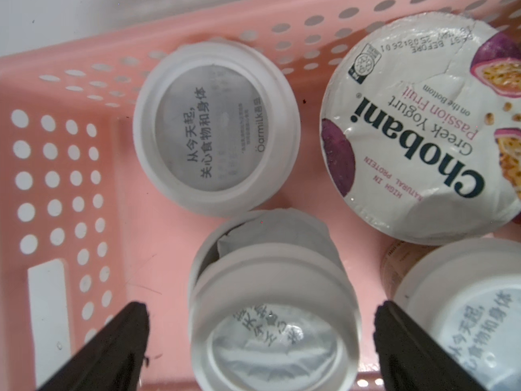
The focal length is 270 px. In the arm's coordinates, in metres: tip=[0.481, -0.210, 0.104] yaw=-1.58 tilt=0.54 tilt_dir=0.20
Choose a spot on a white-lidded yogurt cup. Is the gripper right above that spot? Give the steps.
White-lidded yogurt cup: pixel (272, 324)
Spot straight below the gripper: (262, 311)
Offset right in the picture ~ 0.003 m
Offset up in the picture ~ -0.007 m
Picture right, in the arm's axes = (cos(yaw), sin(yaw)) = (cos(-1.58), sin(-1.58)) = (-0.009, -1.000)
Picture up, in the arm's axes = (-sin(yaw), cos(yaw)) = (1.000, -0.009)
Move = offset right * picture right + offset up * picture up = 0.003 * (-0.009, -1.000) + (-0.007) * (1.000, -0.009) = (-0.007, -0.003) m
New position = tip + move = (0.481, -0.210) + (-0.007, -0.003) = (0.474, -0.213) m
Distance to move = sqrt((-0.007)**2 + (-0.003)**2) = 0.008 m
Lined up (within 0.02 m)? 0.008 < 0.02, so yes
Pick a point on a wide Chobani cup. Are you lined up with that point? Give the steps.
Wide Chobani cup: pixel (434, 127)
Spot straight below the gripper: (262, 311)
Offset right in the picture ~ 0.073 m
Offset up in the picture ~ 0.064 m
Picture right, in the arm's axes = (cos(yaw), sin(yaw)) = (cos(-1.58), sin(-1.58)) = (-0.009, -1.000)
Picture up, in the arm's axes = (-sin(yaw), cos(yaw)) = (1.000, -0.009)
Move = offset right * picture right + offset up * picture up = 0.073 * (-0.009, -1.000) + 0.064 * (1.000, -0.009) = (0.063, -0.074) m
New position = tip + move = (0.481, -0.210) + (0.063, -0.074) = (0.544, -0.284) m
Distance to move = sqrt(0.063**2 + (-0.074)**2) = 0.097 m
Lined up (within 0.02 m)? 0.097 >= 0.02, so no
